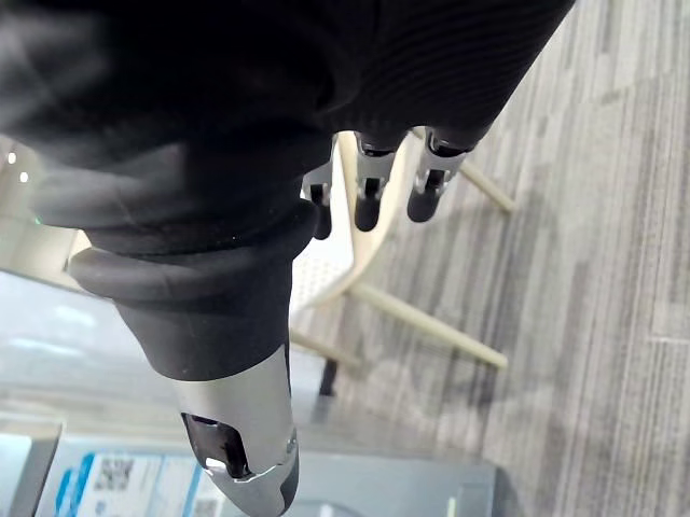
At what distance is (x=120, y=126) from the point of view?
0.140 ft

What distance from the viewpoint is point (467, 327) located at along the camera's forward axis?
73.6 centimetres

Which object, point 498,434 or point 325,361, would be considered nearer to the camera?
point 498,434

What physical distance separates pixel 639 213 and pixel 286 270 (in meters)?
0.732

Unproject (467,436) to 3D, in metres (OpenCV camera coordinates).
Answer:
(0.260, 0.335, 0.656)

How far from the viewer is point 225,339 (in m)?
0.069

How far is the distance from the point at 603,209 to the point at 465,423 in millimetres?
494

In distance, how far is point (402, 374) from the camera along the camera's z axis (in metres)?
0.835

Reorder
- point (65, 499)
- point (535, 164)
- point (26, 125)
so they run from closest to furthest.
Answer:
point (26, 125)
point (65, 499)
point (535, 164)

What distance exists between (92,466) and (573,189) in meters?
0.854

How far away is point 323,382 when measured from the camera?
97.7cm

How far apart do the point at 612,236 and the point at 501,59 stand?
0.689 meters

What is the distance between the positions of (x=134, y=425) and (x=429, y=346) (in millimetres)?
632

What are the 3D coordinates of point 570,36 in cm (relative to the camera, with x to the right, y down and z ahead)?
(55.9, -56.7, 77.3)

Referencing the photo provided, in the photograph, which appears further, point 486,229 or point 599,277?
point 486,229

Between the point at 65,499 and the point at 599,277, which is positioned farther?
the point at 599,277

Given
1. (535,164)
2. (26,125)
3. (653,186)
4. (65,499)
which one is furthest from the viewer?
(535,164)

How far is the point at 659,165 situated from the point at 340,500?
73.6 centimetres

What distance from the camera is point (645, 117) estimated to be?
596 mm

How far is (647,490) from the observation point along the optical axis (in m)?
0.444

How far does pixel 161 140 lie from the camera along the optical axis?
45 millimetres

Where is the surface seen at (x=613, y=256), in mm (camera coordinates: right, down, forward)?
(484, -25, 570)

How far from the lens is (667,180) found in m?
0.542
